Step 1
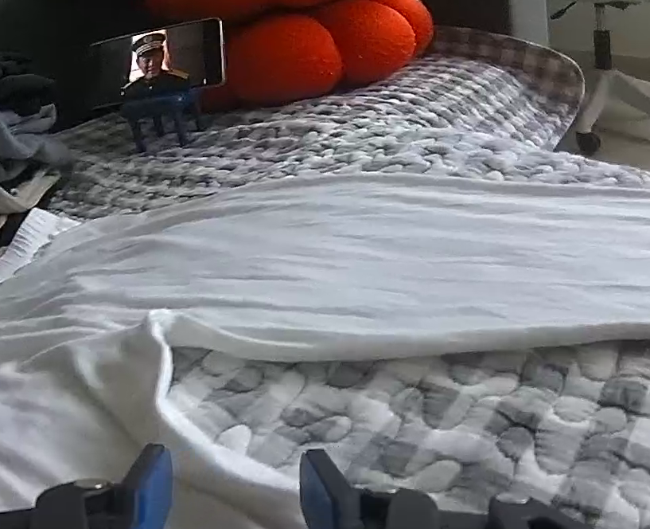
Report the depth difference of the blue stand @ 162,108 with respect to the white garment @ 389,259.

28.7 cm.

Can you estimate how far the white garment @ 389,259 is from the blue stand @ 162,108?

38.1 cm.

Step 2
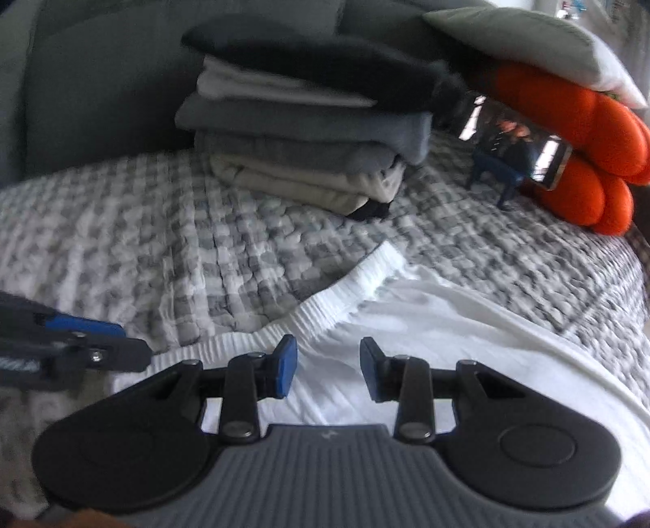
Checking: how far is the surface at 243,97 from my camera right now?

23.4 cm.

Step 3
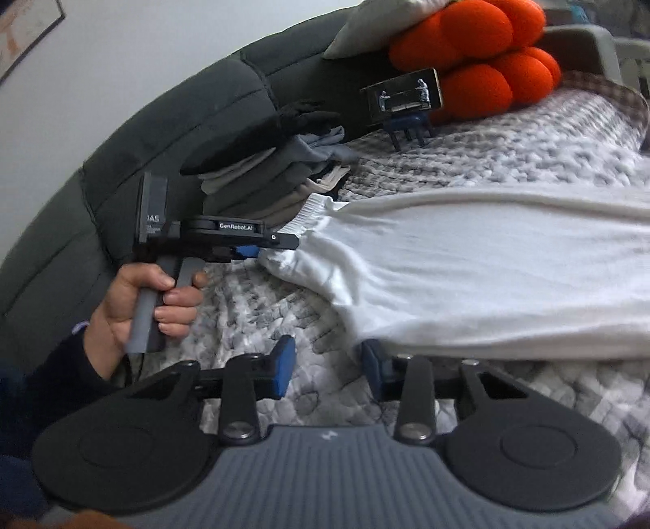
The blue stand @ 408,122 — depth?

44.3 cm.

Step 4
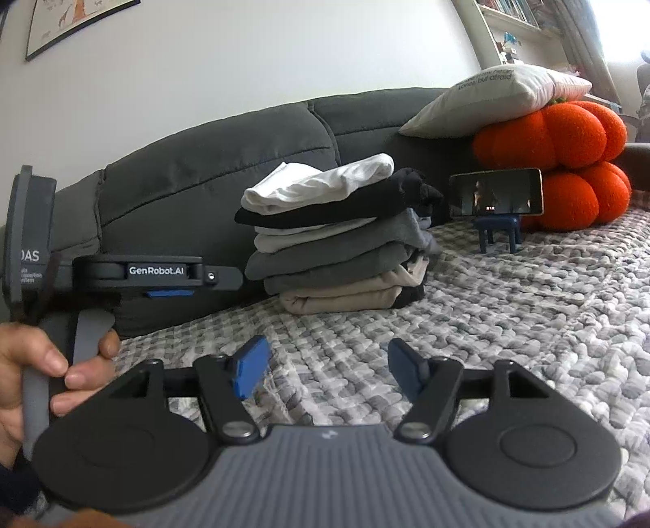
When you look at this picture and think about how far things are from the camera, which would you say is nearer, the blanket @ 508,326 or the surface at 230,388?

The surface at 230,388.

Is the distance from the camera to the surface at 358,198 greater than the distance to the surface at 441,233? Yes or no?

No.

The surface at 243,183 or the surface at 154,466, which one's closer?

The surface at 154,466.

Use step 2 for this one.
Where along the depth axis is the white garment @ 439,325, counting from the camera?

19.3 cm.

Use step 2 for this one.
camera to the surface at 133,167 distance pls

33.5 cm.

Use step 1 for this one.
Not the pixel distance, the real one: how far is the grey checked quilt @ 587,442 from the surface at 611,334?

5.6 cm.

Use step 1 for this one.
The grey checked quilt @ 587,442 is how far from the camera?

18.5 cm.

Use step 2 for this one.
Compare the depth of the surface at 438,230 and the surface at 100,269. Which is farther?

The surface at 438,230.

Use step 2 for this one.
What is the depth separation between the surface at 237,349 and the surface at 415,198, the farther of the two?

16.4 cm.

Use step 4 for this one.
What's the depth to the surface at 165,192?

57.3 cm.

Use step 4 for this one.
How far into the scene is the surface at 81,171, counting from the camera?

66.7 cm.

